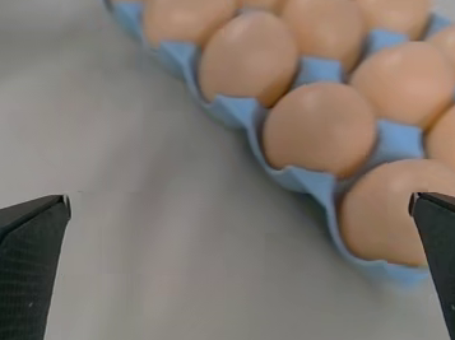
(1) Grasp planning: width of the egg near (319, 127), in millimeters?
Solution: Around 43 mm, I'd say.
